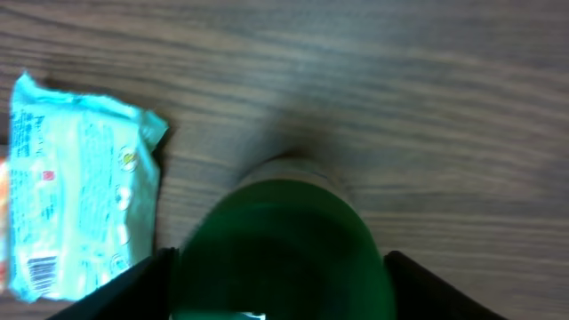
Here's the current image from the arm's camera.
<question>Project the fingertip-to-barcode vector onto the approach axis: how long is it? A rough figure will do.</question>
<answer>4 centimeters</answer>
<question>I'm trying to aim at the barcode — tell me the sideways and up/down shift. A rough figure will do.</question>
<answer>13 centimeters to the left, 4 centimeters down</answer>
